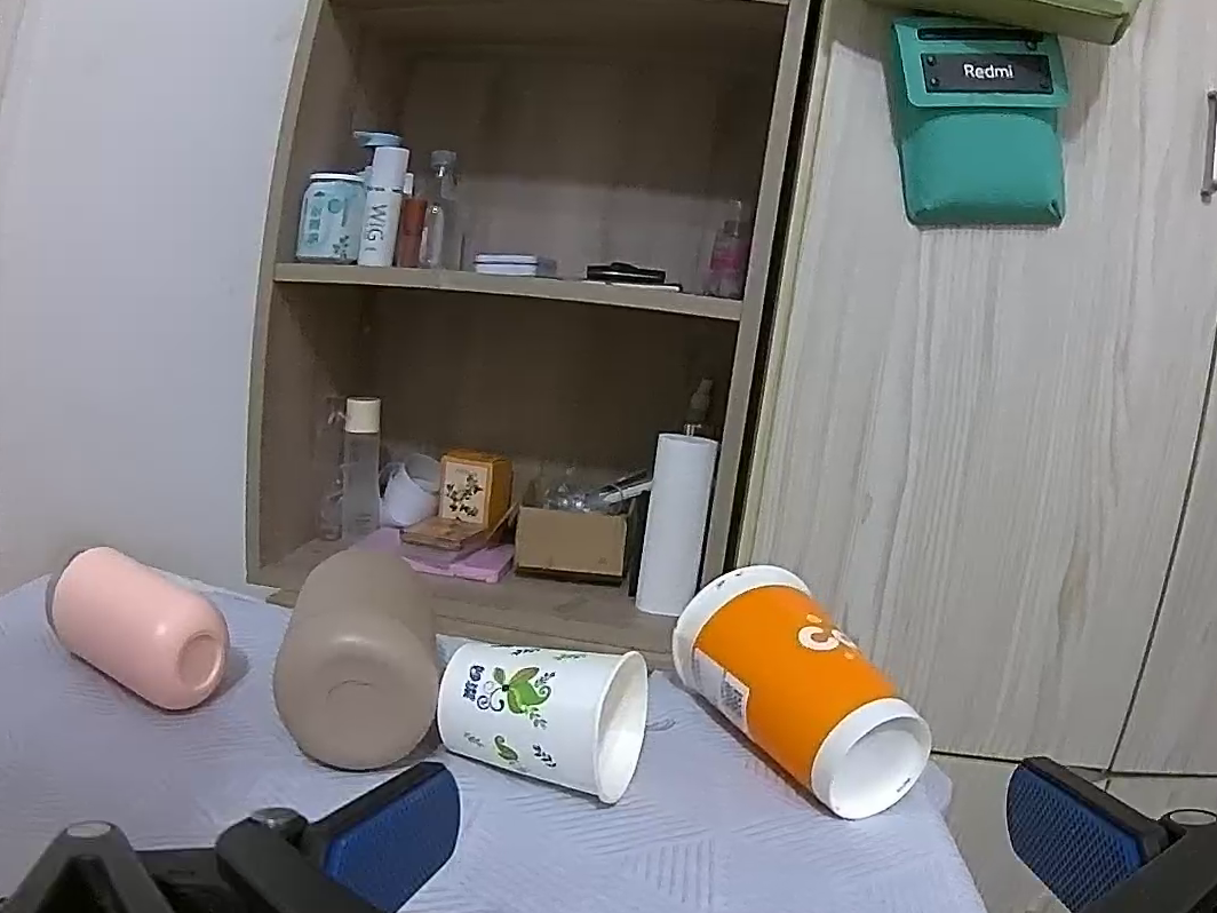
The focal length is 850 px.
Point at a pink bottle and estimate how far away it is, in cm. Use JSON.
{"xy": [158, 637], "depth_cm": 33.7}
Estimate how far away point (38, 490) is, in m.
1.109
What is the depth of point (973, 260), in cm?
63.9
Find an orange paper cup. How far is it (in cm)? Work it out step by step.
Pixel: (755, 642)
Endpoints: (701, 590), (904, 793)
Apparent span = √((904 − 701)² + (793 − 590)²) = 287 px
Actual span ≈ 15.3 cm
Distance = focal length × actual span / apparent span = 850 × 15.3 / 287 = 45.3 cm
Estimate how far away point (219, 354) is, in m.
1.062
